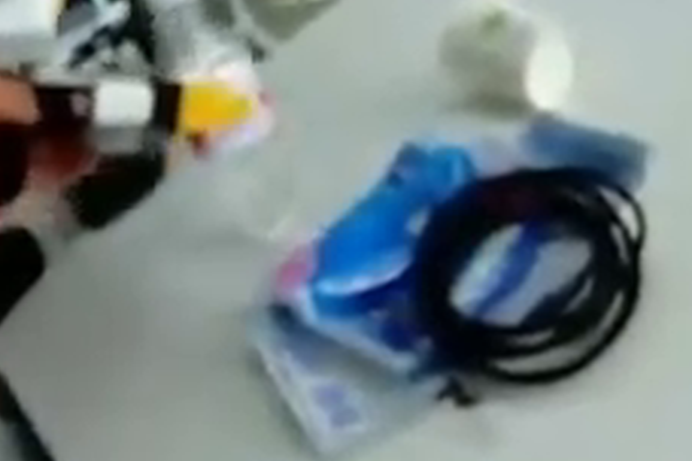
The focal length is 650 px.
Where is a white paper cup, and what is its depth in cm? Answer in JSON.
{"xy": [508, 59], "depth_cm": 37.5}
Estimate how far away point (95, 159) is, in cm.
34.5
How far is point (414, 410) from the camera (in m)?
0.265
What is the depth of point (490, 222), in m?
0.305
